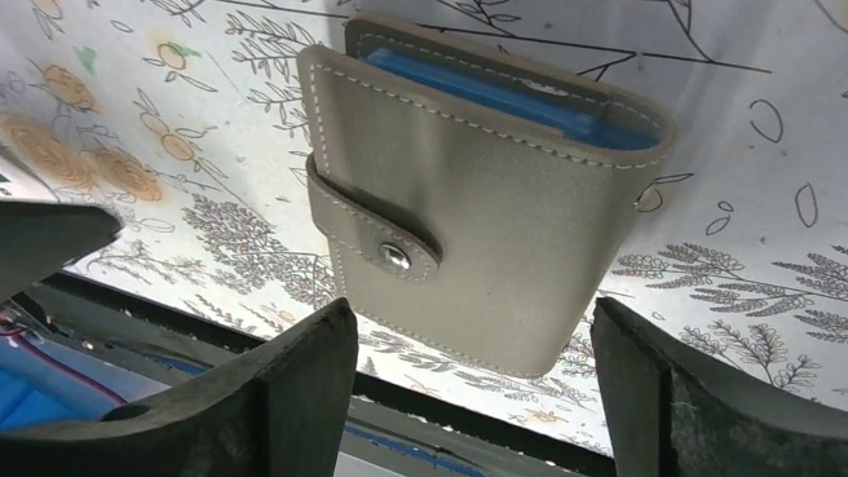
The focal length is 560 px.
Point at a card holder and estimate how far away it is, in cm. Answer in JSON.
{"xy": [473, 203], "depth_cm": 12.8}
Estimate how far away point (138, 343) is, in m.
0.39
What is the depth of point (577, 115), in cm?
11.6
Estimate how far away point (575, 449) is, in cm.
27.7
